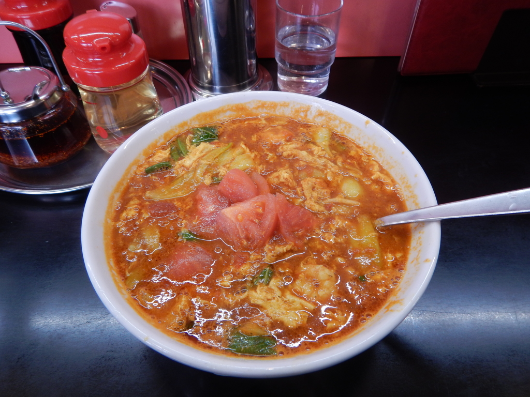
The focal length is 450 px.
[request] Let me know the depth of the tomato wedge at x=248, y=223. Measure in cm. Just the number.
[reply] 28.0
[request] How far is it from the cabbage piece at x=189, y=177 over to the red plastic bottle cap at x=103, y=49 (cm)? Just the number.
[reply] 10.1
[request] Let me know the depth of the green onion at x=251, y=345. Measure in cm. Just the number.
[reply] 24.3
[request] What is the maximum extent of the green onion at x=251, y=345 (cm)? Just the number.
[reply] 2.5
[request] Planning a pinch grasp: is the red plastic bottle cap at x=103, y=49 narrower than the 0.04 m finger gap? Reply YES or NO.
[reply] NO.
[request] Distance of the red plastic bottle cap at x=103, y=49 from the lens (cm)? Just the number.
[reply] 29.9
